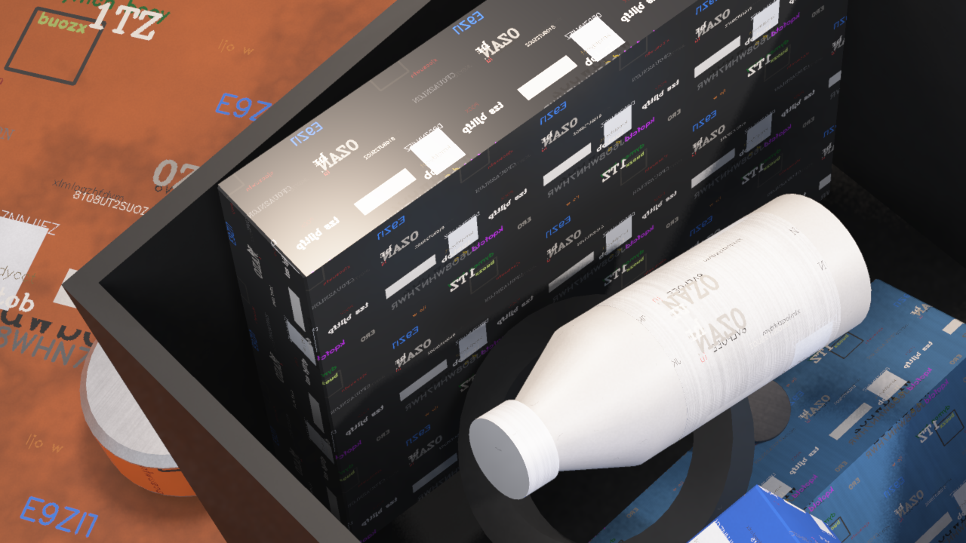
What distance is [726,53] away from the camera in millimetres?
1033

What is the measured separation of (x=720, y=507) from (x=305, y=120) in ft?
0.650

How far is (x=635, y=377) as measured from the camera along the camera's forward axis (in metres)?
0.951

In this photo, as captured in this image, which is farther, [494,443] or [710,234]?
[710,234]

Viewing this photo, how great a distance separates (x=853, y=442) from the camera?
3.446ft

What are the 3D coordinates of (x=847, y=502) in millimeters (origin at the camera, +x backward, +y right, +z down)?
(-1048, 131, 83)

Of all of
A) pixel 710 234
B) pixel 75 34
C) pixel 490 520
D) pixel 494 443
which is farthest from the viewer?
pixel 75 34

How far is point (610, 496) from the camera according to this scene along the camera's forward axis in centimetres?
116.0

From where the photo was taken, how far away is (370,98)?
976mm

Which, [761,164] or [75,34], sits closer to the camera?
[761,164]

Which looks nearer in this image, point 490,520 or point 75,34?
point 490,520

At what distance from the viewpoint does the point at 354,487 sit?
3.496 feet

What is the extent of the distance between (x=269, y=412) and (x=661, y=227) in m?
0.162

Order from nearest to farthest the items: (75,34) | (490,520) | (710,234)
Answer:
(490,520) → (710,234) → (75,34)

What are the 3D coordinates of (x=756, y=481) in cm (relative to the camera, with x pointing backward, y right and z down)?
(-105.9, 9.9, 7.6)

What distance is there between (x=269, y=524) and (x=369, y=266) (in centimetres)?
10.6

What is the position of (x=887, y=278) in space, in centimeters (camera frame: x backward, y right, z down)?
(-118.4, 16.4, 0.3)

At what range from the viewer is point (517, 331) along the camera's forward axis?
1056mm

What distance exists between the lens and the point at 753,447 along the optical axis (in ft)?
3.401

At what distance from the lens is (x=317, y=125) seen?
97.1 centimetres

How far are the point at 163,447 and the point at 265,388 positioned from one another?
12.2cm

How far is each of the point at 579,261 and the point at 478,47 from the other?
114 mm

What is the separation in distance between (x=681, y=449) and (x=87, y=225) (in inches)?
11.49
